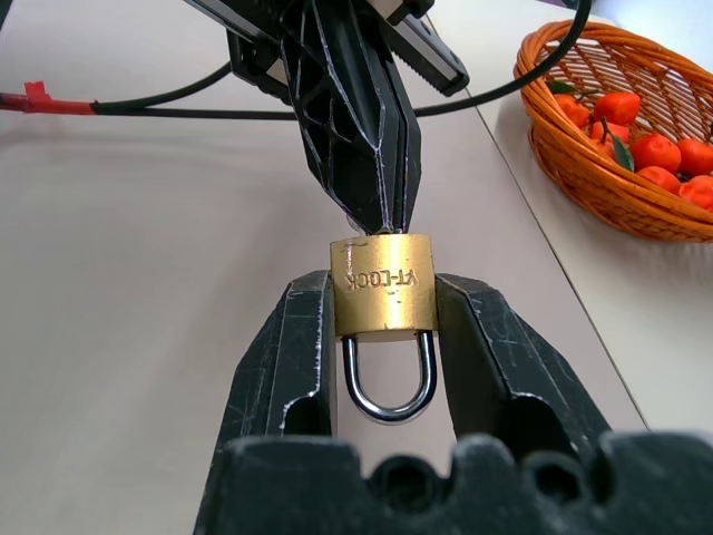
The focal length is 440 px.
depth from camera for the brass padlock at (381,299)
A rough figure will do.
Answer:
10 cm
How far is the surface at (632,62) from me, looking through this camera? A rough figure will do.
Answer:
46 cm
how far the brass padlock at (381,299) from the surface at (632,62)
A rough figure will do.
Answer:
52 cm
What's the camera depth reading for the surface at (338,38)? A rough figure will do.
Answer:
11 cm
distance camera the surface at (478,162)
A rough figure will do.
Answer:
38 cm
